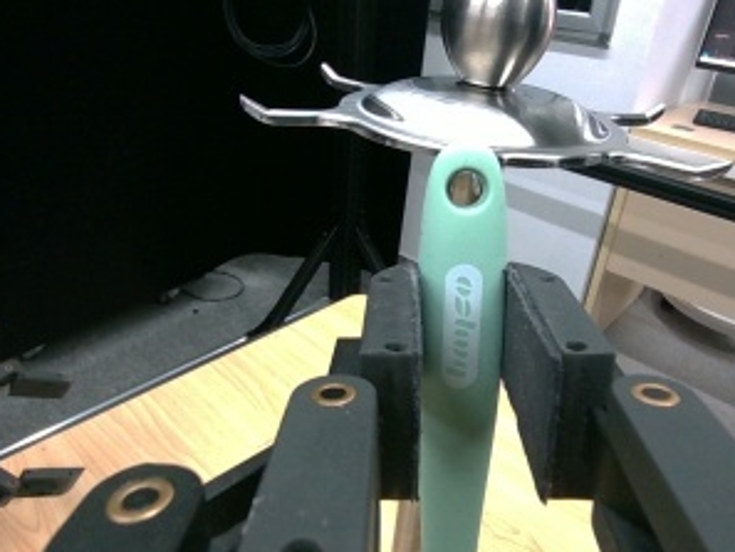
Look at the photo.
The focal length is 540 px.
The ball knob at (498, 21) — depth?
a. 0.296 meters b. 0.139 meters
b
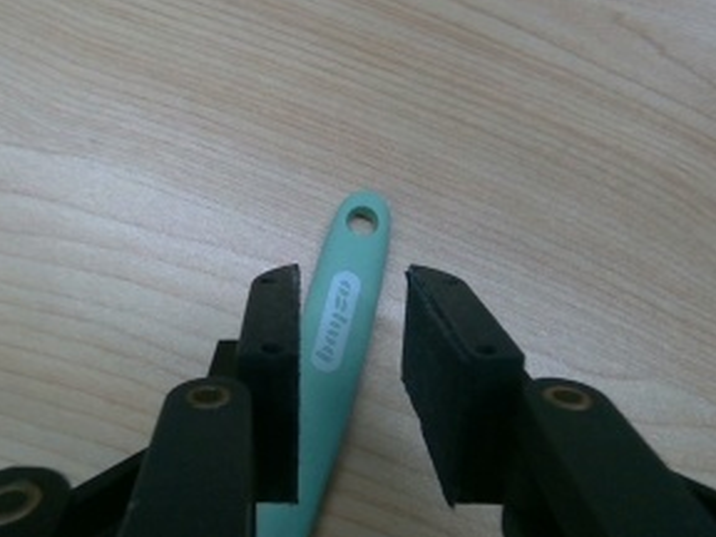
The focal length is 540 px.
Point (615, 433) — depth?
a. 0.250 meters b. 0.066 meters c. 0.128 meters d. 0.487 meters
b
